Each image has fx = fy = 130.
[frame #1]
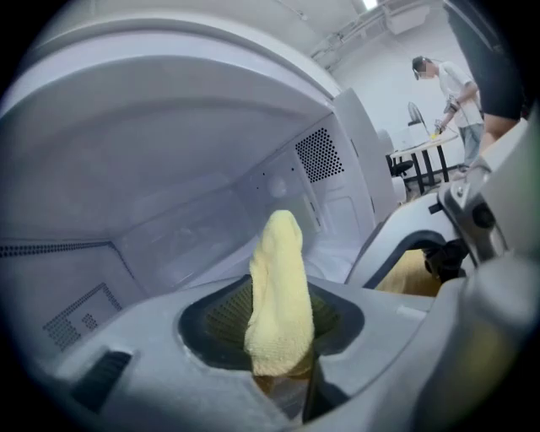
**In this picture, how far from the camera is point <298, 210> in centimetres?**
20.0

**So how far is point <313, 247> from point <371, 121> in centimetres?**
19.8

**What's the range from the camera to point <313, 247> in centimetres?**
20.0

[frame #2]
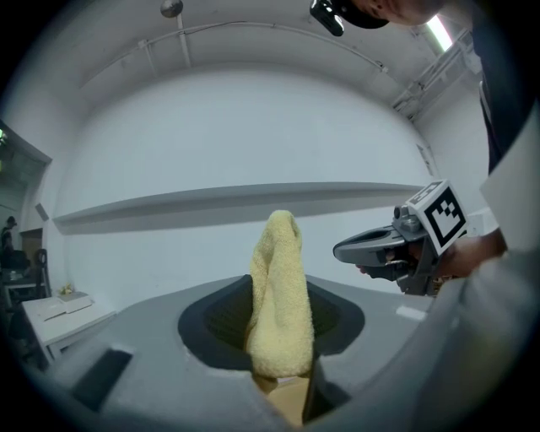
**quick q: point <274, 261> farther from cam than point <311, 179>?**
No

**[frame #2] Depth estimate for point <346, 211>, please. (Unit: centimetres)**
83.2

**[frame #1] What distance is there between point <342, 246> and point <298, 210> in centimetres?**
8.7

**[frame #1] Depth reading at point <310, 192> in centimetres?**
17.3

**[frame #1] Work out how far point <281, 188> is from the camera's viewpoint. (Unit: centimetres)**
20.6

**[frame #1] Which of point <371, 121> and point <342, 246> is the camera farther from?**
point <342, 246>

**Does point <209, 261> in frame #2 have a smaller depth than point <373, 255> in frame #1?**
No

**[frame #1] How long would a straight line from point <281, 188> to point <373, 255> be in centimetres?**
16.1

